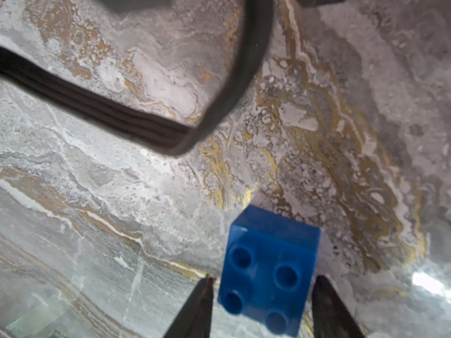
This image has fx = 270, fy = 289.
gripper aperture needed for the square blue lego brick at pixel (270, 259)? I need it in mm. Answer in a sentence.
To grasp the square blue lego brick at pixel (270, 259), the gripper must open about 30 millimetres.
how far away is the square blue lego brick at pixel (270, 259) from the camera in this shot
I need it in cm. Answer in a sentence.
The square blue lego brick at pixel (270, 259) lies at roughly 9 centimetres from the camera.
